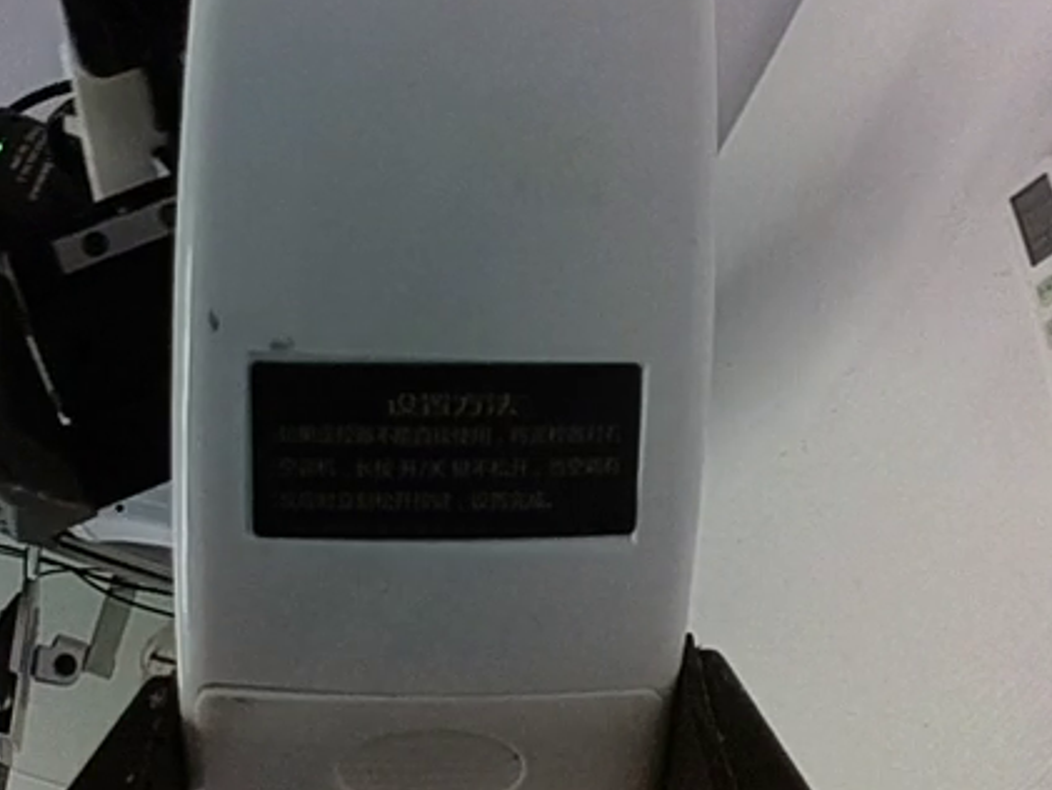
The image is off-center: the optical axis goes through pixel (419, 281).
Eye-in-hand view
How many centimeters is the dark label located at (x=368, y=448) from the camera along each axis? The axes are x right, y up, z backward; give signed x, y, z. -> (-0.5, -1.5, -7.6)
